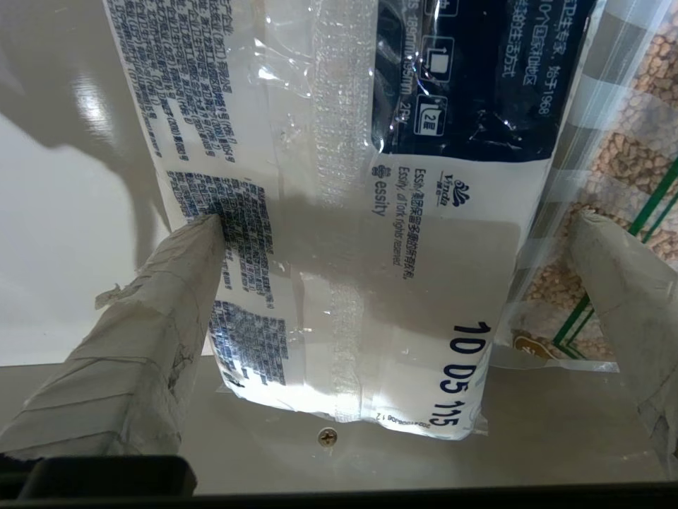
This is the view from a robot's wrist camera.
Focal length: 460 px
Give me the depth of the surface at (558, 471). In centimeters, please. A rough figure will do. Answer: I'd estimate 17 cm.
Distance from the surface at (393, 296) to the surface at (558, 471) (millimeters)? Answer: 116 mm or so.
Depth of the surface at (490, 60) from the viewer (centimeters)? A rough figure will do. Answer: It's about 8 cm away.
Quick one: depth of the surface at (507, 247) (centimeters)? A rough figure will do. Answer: I'd estimate 10 cm.
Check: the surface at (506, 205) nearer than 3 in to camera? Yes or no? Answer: no
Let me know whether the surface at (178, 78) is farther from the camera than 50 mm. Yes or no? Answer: yes
